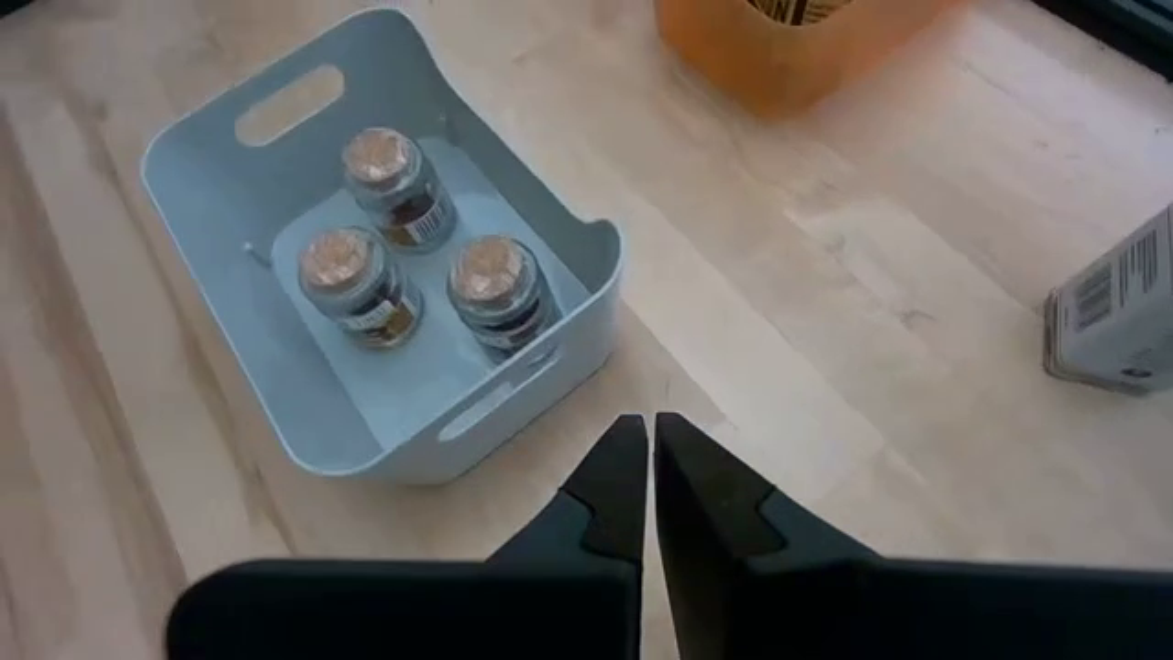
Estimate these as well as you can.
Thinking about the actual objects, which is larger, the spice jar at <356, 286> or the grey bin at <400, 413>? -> grey bin
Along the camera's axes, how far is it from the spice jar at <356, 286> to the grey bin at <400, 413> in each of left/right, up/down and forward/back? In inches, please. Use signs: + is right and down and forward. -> +0.3, +2.3, +1.2
